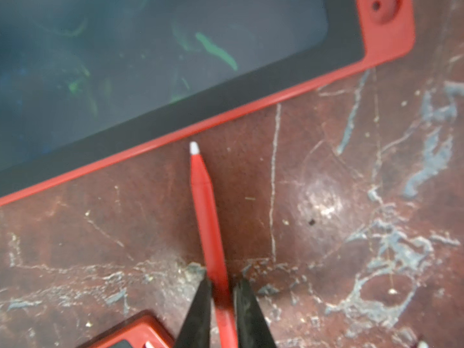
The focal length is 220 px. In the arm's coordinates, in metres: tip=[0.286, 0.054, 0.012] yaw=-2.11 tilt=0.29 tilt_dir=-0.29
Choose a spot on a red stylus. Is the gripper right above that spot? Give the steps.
Red stylus: at (204, 204)
Spot straight below the gripper: (224, 290)
Gap right in the image ~ -0.007 m
Gap up in the image ~ 0.038 m
Image right, in the arm's axes = (cos(yaw), sin(yaw)) = (cos(-2.11), sin(-2.11)) = (-0.513, -0.858)
Image up, in the arm's axes = (-sin(yaw), cos(yaw)) = (0.858, -0.513)
Move = gap right * image right + gap up * image up = -0.007 * (-0.513, -0.858) + 0.038 * (0.858, -0.513) = (0.036, -0.013) m
Goal = tip + move = (0.286, 0.054) + (0.036, -0.013) = (0.322, 0.041) m
Length of the move = sqrt(0.036**2 + (-0.013)**2) = 0.038 m
Lined up (within 0.02 m)? 0.038 >= 0.02, so no
